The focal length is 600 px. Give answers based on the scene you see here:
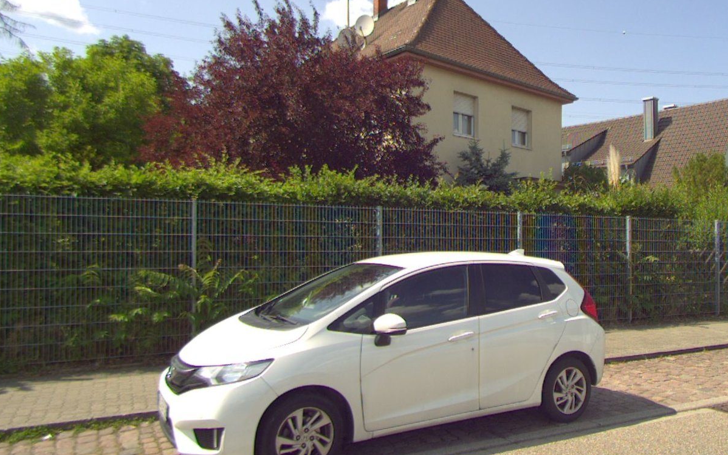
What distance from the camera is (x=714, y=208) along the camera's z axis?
12.3 m

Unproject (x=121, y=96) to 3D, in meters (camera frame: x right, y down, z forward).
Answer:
(-8.09, -4.24, 21.85)

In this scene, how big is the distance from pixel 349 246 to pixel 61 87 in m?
16.5

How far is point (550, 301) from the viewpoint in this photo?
5.34 meters

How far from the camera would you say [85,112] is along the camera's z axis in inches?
822

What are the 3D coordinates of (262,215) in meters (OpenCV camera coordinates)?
(-1.39, -0.15, 8.75)

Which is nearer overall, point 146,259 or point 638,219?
point 146,259

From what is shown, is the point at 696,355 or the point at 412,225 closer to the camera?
the point at 696,355

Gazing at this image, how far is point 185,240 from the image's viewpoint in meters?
8.51

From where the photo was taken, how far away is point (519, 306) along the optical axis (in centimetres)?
514

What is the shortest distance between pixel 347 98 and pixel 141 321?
7367mm

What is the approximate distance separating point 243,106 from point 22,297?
634 centimetres

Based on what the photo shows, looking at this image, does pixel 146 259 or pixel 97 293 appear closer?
pixel 97 293

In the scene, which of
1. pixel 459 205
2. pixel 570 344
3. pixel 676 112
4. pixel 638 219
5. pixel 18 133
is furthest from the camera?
pixel 676 112

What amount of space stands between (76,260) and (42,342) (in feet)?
3.93

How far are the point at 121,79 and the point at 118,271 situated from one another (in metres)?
15.9

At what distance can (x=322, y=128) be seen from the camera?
43.5 ft

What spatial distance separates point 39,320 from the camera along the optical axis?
306 inches

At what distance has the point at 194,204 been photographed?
8395mm

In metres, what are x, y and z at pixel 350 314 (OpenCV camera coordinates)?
(-0.08, 0.63, 4.55)

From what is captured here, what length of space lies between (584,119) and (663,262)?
30.1 meters

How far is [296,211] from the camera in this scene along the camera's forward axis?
29.4ft

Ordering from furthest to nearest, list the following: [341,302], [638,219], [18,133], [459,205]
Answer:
[18,133]
[638,219]
[459,205]
[341,302]
